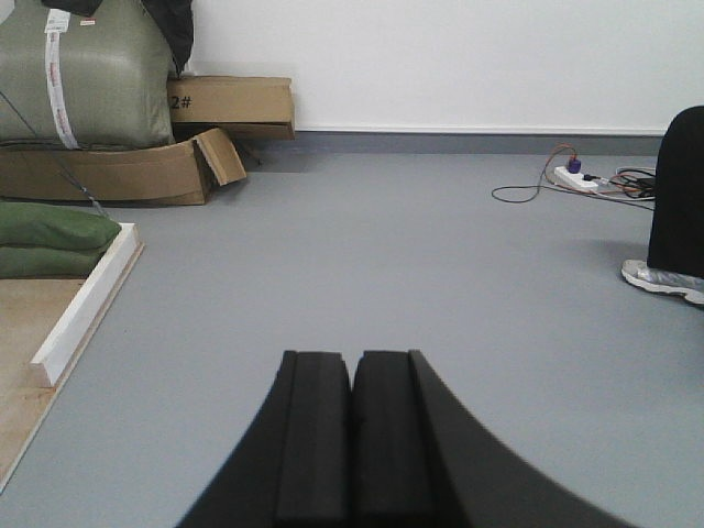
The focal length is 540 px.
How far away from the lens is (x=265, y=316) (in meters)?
1.562

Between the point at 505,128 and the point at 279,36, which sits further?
the point at 505,128

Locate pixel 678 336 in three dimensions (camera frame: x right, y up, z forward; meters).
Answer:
(0.908, -0.255, 1.522)

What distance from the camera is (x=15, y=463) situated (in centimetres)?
112.6

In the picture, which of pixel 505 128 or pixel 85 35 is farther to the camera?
pixel 505 128

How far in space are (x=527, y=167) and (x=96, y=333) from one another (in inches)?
75.10

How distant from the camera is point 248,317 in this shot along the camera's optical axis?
155.6 centimetres

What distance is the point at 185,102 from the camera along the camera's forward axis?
7.221 feet

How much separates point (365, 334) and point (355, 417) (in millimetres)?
1407

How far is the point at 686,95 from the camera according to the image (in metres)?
2.482

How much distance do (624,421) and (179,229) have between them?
1.515m

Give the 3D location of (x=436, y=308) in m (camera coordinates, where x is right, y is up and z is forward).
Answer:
(0.251, -0.189, 1.607)

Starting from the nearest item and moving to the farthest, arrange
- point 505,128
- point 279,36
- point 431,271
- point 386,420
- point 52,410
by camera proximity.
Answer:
point 386,420 < point 52,410 < point 431,271 < point 279,36 < point 505,128

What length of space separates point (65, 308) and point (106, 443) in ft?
1.717

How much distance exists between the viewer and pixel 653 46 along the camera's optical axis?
2355 millimetres

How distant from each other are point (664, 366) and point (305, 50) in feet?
5.933

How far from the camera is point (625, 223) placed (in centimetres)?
207.2

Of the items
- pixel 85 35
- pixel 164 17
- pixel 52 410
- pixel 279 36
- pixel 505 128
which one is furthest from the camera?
pixel 505 128

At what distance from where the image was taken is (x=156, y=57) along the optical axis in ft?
6.668

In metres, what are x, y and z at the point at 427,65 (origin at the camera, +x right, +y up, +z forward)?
(0.334, 0.790, 2.401)

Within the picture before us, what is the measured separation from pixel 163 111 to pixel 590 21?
176.8cm

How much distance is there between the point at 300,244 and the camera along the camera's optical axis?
190.6cm

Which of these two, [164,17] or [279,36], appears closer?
[164,17]
